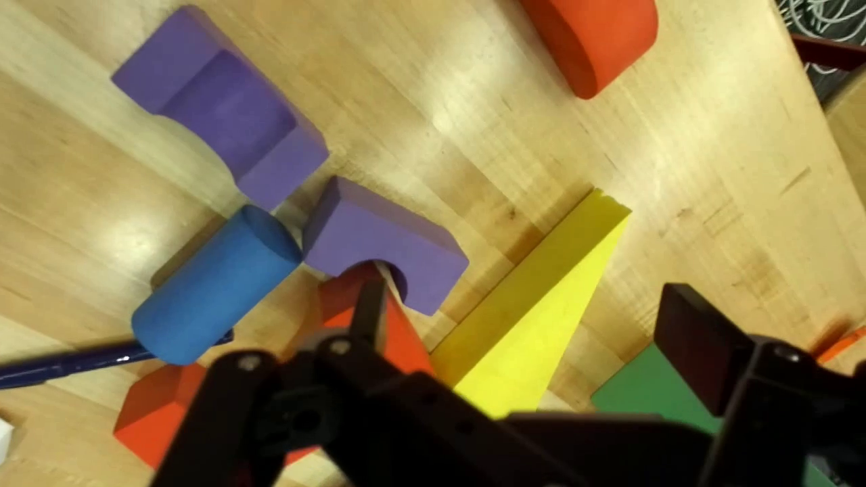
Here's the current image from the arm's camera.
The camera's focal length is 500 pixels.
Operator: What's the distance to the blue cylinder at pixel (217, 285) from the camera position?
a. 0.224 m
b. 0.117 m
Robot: a
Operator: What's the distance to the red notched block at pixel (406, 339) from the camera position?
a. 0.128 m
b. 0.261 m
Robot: b
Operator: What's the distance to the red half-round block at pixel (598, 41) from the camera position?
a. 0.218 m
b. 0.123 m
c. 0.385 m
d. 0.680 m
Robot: a
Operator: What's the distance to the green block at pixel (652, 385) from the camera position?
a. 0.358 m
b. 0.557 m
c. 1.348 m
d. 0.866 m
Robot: a
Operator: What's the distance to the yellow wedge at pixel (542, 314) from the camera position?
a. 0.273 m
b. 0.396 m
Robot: a
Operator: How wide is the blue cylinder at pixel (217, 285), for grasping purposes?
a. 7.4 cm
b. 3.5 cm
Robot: b
